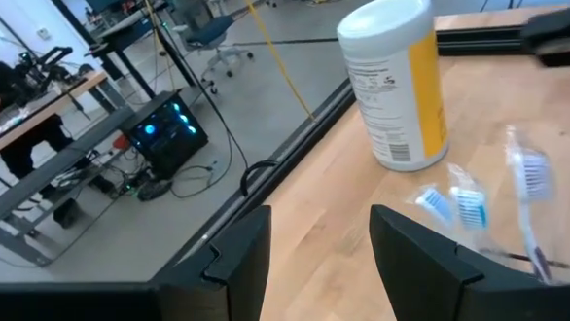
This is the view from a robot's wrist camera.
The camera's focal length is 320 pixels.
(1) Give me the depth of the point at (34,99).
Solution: 2.19 metres
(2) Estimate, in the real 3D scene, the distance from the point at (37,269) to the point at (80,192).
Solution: 0.80 metres
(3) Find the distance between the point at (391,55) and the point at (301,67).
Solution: 2.69 metres
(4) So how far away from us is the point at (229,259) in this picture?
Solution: 0.07 metres
